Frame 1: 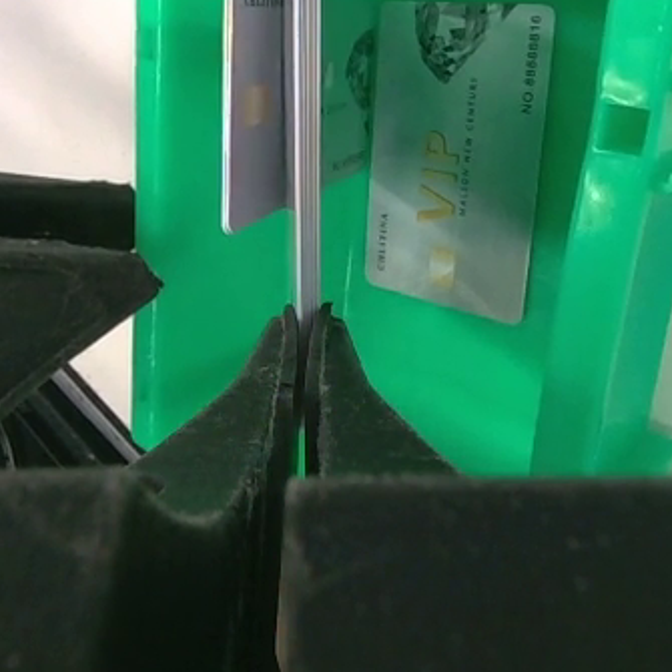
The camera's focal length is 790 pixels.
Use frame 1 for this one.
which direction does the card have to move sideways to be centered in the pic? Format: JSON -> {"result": "left"}
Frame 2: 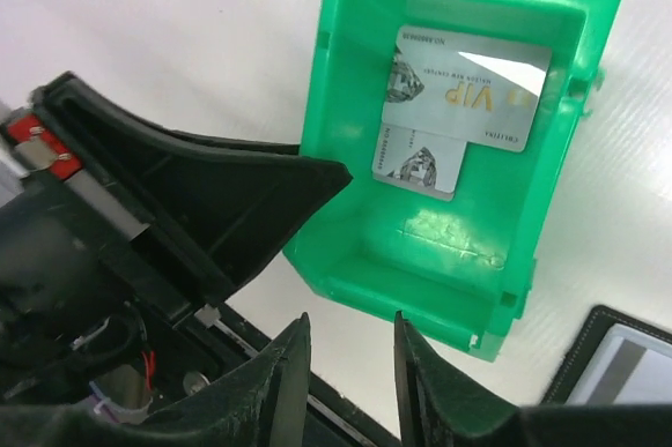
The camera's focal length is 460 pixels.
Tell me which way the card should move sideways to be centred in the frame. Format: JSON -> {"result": "left"}
